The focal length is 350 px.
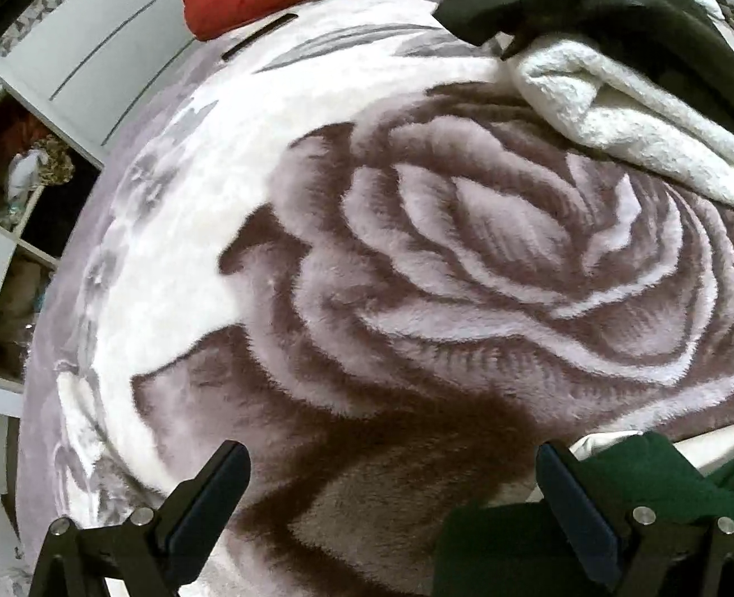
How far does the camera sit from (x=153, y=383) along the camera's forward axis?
8.10 inches

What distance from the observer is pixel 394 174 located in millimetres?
211

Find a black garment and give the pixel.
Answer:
[641, 21]

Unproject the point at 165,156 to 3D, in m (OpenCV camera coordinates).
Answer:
(-0.247, -0.181, 0.345)

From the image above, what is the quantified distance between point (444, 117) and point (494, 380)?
0.19 metres

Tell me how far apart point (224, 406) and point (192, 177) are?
0.750 ft

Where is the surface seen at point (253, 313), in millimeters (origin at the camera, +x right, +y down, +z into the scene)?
(-68, 8, 198)

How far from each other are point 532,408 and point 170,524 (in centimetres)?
14.8

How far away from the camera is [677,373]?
12.4cm

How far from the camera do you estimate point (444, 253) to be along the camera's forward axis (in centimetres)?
18.1

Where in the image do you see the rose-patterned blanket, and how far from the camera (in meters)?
(445, 308), 0.168 meters

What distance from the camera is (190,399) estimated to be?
0.621ft

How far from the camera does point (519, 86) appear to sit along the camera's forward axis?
0.18 metres

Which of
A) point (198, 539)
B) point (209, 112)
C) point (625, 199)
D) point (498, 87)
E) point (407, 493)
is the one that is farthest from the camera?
point (209, 112)

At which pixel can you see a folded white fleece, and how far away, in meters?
[614,110], 0.160 meters

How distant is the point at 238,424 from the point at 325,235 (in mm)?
121

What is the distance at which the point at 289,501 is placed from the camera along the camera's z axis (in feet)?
0.48

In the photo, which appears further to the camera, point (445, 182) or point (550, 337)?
point (445, 182)

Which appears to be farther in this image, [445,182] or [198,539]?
[445,182]

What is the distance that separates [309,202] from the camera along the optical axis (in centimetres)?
22.0
